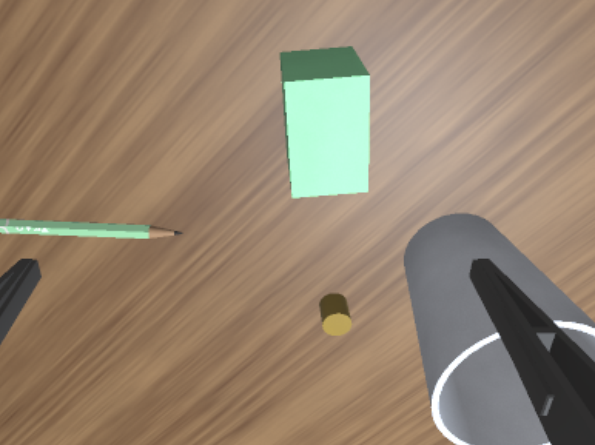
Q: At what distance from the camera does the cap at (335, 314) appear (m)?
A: 0.310 metres
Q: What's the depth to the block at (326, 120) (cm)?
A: 22.0 centimetres
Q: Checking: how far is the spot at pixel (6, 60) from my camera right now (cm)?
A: 24.2 centimetres
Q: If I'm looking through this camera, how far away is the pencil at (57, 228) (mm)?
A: 281 millimetres
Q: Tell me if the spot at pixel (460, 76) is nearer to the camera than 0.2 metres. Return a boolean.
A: false
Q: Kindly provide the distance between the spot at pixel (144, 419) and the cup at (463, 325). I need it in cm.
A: 24.4 centimetres
